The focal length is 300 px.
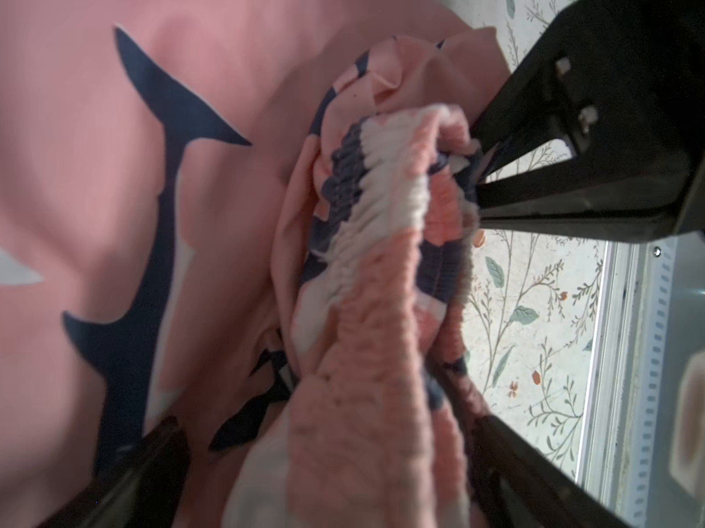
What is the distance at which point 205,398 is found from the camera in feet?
0.34

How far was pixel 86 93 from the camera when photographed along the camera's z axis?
0.255ft

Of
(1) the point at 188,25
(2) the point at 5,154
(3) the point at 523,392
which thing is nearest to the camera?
(2) the point at 5,154

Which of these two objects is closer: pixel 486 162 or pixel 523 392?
pixel 486 162

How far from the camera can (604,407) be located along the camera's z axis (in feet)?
0.88

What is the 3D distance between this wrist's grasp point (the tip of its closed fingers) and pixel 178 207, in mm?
85

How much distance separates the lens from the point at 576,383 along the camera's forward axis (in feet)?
0.80

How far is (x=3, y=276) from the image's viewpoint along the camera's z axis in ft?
0.23

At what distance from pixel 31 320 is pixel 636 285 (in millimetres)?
406

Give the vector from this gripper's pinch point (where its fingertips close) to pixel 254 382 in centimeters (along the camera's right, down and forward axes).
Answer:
(-3.0, -0.7, 1.6)

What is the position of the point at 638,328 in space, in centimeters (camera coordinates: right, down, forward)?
(25.7, 5.5, 29.3)

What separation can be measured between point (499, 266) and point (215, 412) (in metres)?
0.18

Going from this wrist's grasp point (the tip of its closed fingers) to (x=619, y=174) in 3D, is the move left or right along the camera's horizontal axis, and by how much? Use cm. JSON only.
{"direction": "right", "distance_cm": 7.8}

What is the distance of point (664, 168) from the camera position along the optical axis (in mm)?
79

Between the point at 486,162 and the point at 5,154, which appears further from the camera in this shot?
the point at 486,162

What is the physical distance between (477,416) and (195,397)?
9.6 cm

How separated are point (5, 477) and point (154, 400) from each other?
1.55 inches

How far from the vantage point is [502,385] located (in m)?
0.20

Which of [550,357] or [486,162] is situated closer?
[486,162]

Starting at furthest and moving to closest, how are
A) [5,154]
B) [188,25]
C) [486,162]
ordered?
[486,162] > [188,25] > [5,154]

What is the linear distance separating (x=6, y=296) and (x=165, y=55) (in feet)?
0.27

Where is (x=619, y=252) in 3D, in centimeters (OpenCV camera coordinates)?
(22.8, -0.9, 27.7)

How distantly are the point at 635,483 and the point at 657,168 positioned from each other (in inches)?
13.87

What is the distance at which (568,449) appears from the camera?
0.24 meters

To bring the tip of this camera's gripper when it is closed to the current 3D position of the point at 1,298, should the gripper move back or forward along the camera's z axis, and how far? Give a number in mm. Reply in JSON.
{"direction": "back", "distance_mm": 23}

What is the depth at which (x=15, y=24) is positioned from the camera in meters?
0.07

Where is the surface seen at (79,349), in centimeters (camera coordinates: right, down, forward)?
(-8.3, 2.4, 8.3)
